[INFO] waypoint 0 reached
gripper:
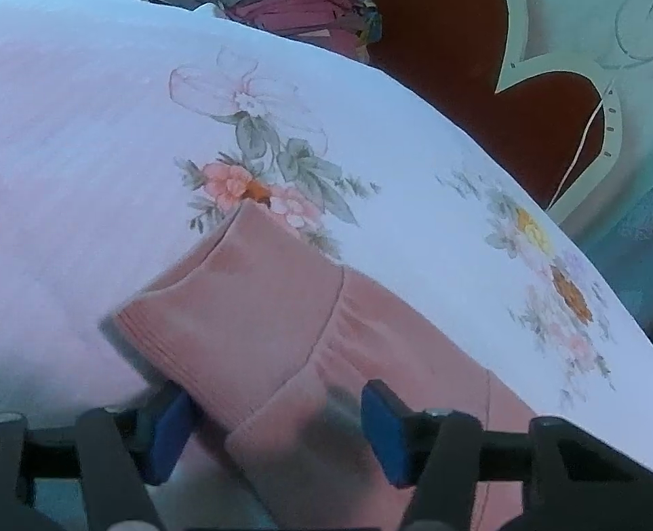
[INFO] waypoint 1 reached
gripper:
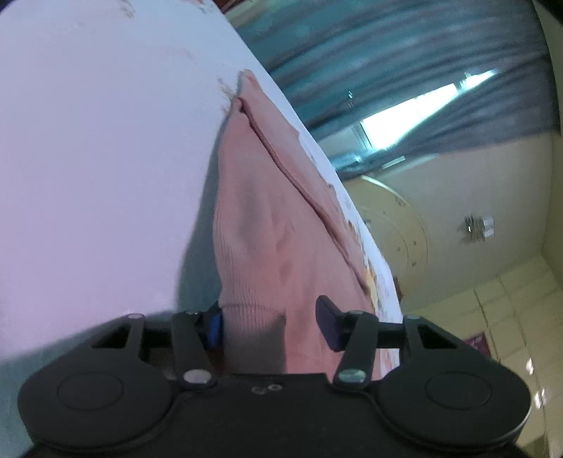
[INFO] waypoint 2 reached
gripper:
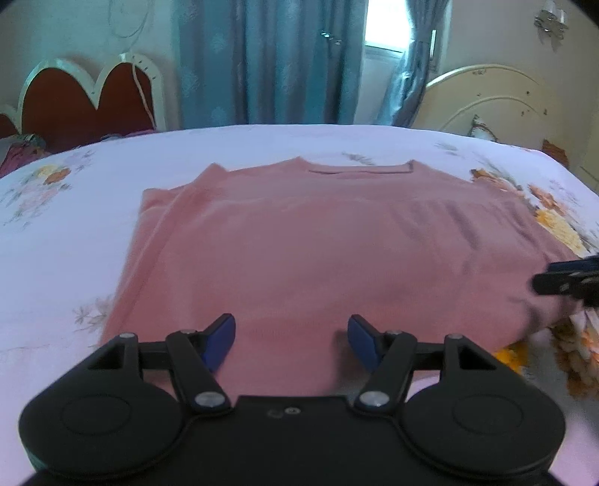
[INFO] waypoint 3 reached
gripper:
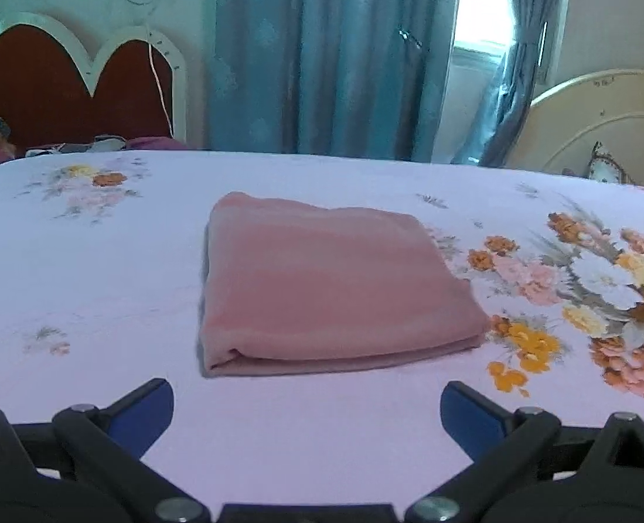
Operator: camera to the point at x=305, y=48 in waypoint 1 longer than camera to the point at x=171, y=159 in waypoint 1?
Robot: Yes.
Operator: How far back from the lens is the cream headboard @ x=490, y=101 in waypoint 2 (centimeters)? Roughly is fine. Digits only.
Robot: 115
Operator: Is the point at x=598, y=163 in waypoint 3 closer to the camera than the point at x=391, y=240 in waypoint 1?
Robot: Yes.
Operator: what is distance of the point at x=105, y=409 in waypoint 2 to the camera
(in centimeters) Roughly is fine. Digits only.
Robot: 5
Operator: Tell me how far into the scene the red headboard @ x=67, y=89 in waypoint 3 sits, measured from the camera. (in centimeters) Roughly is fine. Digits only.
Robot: 140
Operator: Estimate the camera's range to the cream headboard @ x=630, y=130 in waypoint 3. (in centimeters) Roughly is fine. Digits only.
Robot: 154
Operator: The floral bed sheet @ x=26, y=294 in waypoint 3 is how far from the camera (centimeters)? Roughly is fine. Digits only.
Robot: 40
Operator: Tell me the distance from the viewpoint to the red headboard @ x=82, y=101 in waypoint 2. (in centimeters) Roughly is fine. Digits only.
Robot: 96
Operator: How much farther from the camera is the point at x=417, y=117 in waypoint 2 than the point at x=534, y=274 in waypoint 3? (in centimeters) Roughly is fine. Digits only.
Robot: 73
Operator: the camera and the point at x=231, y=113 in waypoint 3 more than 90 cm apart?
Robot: Yes.
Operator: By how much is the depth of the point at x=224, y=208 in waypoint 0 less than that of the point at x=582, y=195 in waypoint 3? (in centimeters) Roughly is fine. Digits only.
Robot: 59
